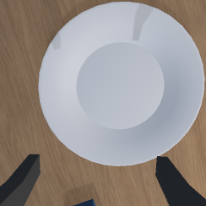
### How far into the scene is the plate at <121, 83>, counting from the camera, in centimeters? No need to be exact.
I'd estimate 24cm.

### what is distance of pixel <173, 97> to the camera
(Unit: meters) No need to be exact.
Roughly 0.24m from the viewpoint.

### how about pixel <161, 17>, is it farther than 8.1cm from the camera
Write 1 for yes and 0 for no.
1

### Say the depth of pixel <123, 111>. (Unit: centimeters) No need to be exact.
25cm or so.

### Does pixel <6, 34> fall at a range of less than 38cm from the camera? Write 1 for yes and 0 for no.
1

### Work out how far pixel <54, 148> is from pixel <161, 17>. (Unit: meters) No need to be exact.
The distance is about 0.23m.

